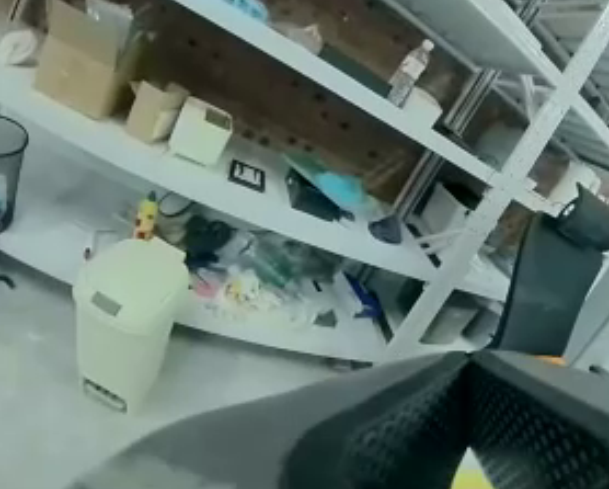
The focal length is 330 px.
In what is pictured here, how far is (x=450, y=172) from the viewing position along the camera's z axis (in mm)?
1523

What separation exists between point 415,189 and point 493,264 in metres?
0.553

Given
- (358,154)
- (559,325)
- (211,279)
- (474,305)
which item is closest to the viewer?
(559,325)

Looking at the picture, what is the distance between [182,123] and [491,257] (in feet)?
4.702

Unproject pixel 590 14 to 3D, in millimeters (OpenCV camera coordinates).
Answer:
(1037, -910, 751)

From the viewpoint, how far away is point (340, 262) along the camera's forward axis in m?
1.576

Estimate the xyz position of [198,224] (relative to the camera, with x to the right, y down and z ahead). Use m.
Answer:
(-0.420, -0.070, 1.404)

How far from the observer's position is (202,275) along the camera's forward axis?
123.0 centimetres

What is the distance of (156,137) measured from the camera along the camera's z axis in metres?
0.935

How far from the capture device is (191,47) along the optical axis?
4.137 feet

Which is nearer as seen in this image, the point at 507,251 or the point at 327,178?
the point at 327,178

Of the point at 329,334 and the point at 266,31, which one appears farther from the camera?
the point at 329,334

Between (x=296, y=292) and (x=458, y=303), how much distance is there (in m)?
0.677

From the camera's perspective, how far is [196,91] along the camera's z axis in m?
1.351

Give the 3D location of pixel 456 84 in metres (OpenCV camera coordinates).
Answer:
(0.665, -0.752, 1.313)

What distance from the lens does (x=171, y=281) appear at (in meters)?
0.883

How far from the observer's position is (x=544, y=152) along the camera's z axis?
4.941ft

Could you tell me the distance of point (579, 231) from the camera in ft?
2.378

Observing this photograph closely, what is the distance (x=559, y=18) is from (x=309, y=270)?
5.282 ft

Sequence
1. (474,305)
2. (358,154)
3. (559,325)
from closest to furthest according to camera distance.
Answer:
(559,325) < (474,305) < (358,154)

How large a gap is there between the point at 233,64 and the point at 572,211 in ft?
4.459

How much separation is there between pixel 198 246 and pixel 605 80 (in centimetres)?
207.3

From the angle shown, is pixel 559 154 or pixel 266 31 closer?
pixel 266 31
